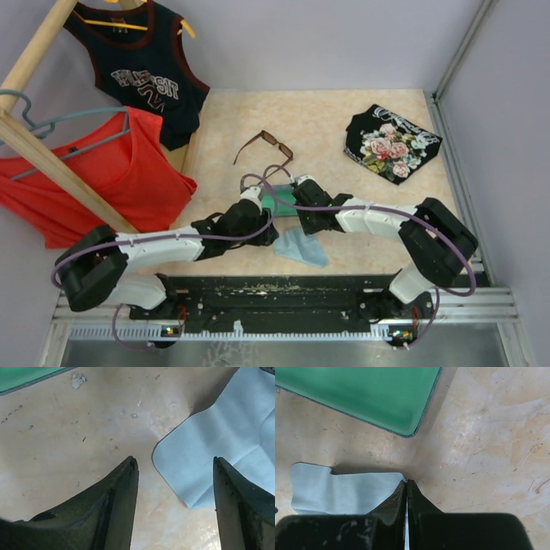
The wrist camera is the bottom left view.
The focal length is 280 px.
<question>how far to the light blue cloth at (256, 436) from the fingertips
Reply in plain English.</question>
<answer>Distance from the claw tips to the light blue cloth at (256, 436) is estimated at 3.5 in.</answer>
